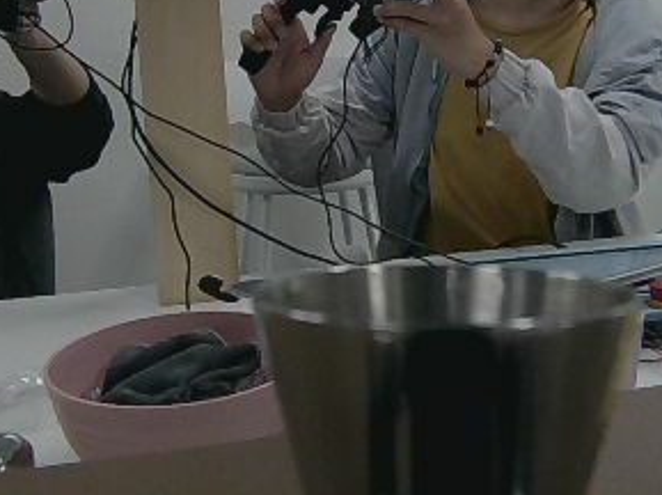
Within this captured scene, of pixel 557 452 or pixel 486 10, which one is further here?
pixel 486 10

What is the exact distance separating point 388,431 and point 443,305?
4.6cm

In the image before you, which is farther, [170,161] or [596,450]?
[170,161]

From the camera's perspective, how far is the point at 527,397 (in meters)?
0.129

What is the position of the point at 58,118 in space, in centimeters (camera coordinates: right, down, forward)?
(-37.0, -17.6, 144.6)

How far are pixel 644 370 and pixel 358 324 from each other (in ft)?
2.937

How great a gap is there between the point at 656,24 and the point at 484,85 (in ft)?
1.215

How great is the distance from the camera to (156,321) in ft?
2.914

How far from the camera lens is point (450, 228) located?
1609mm

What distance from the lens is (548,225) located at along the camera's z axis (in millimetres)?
1547

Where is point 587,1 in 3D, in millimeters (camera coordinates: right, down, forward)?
(376, -360, 1527)

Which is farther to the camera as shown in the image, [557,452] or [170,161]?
[170,161]

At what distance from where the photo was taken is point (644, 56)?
142.2cm

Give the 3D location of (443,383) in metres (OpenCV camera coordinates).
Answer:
(0.013, 0.016, 0.128)

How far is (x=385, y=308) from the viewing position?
17.3 cm

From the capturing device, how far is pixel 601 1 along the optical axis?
150.4 cm

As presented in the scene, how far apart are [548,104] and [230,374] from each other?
630 millimetres

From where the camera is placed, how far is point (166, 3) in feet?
3.773

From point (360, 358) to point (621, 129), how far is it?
49.31 inches

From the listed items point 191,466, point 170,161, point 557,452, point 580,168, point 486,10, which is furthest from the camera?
point 486,10

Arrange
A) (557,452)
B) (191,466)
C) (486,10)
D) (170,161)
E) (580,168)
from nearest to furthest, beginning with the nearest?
(557,452), (191,466), (170,161), (580,168), (486,10)

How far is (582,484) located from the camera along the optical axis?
13.9cm

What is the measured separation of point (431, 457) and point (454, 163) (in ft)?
4.811
